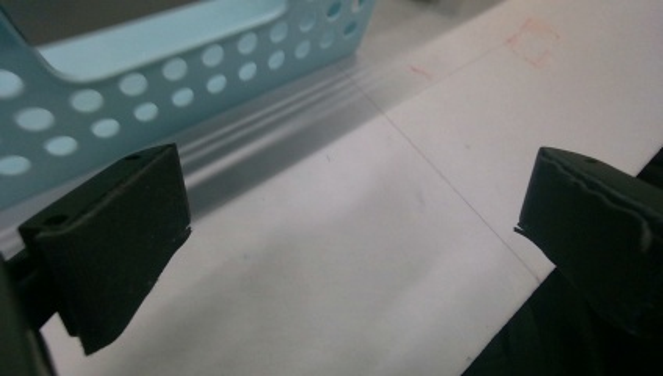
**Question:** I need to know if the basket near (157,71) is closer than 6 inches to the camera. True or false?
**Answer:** True.

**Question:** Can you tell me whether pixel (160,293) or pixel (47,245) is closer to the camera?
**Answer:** pixel (47,245)

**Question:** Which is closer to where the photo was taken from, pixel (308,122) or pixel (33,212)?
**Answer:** pixel (33,212)

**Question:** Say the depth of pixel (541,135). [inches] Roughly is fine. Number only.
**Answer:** 7

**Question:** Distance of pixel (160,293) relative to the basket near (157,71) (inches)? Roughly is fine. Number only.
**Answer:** 3

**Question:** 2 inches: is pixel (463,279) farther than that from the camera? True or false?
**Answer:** True.

